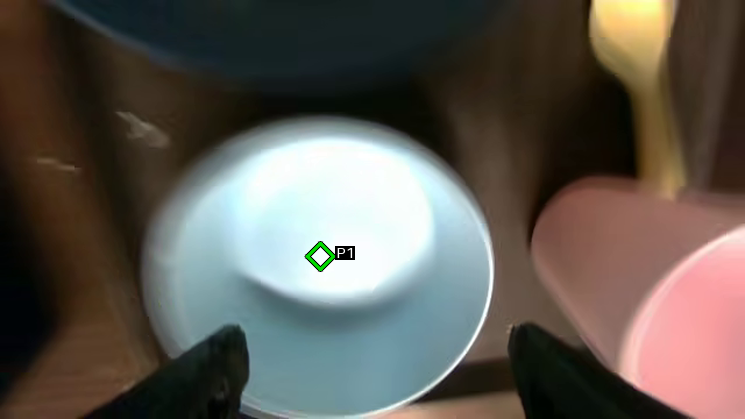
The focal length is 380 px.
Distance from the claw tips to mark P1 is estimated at 4 in.
